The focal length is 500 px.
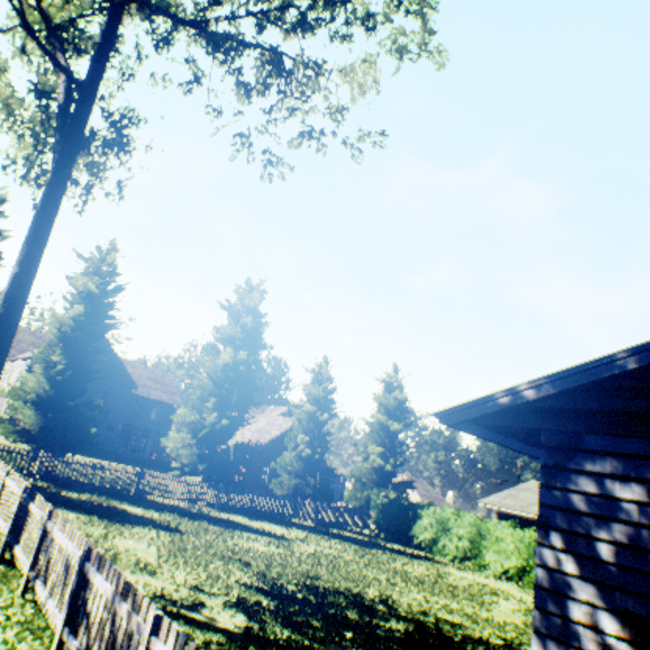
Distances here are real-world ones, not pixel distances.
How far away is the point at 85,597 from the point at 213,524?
16176mm

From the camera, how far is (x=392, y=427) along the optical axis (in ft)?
129

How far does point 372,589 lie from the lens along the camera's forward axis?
16.9 metres

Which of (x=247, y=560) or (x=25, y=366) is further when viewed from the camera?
(x=25, y=366)

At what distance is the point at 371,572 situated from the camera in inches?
786

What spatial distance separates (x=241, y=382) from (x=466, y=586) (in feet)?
51.1

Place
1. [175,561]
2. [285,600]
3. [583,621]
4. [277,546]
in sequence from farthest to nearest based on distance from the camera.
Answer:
[277,546], [175,561], [285,600], [583,621]

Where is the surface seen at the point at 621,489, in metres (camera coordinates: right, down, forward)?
(3.32, 1.85, 6.25)

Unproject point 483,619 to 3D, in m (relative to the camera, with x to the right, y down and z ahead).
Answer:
(4.63, 8.79, 16.37)

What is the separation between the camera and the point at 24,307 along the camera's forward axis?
11.3 metres

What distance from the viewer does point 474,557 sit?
3030cm

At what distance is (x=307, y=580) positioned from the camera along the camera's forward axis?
1556 cm

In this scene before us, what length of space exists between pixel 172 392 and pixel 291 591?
178 feet

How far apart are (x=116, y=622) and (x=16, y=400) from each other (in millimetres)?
21929

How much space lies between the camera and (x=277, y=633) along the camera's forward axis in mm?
10200

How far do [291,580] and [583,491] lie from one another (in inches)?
426

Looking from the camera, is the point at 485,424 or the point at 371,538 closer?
the point at 485,424

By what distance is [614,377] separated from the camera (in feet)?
21.6

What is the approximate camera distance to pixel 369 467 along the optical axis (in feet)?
128

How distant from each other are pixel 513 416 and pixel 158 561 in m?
10.5

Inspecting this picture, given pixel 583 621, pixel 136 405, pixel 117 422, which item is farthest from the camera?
pixel 136 405

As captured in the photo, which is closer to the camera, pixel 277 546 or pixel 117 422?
pixel 277 546

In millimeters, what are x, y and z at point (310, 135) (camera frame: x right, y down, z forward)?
(-548, -6223, 15926)
